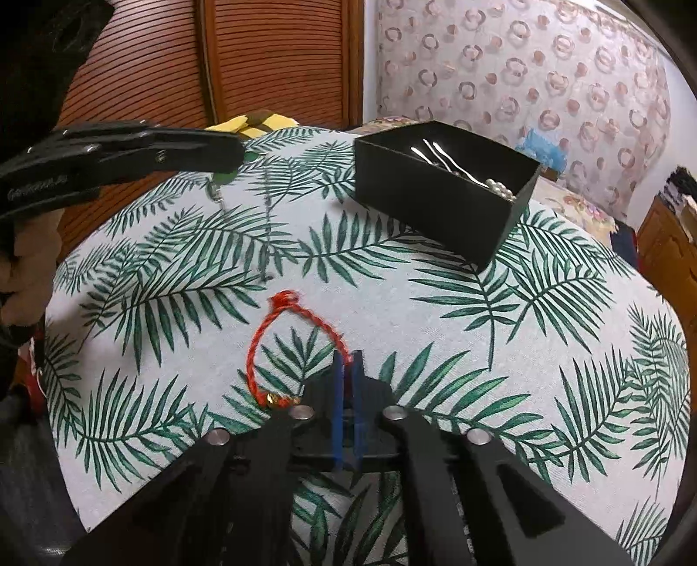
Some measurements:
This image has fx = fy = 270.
Seen from the camera, pixel 388,403 lies at a depth of 8.8 cm.
Seen from the camera, pixel 181,402 lies at a depth of 11.5 cm.
Seen from the camera, pixel 167,380 lies at a depth of 12.2 cm.
Seen from the camera, pixel 405,74 lies at a depth of 155.2 cm.
Seen from the camera, pixel 206,205 lies at a depth of 23.7 cm.
